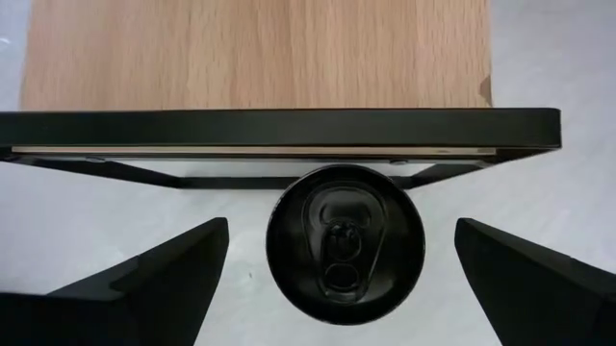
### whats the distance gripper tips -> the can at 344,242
About 5mm.

